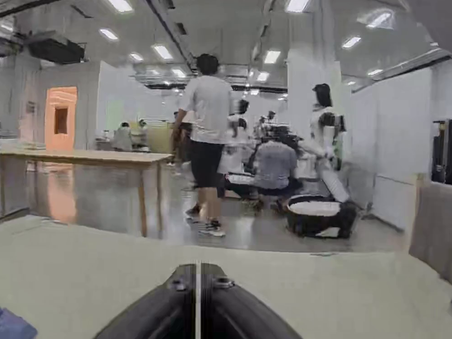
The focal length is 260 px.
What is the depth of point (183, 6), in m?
6.689
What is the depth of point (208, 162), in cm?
252.4
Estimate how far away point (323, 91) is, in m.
2.361
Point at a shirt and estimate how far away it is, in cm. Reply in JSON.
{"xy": [208, 99], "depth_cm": 235.9}
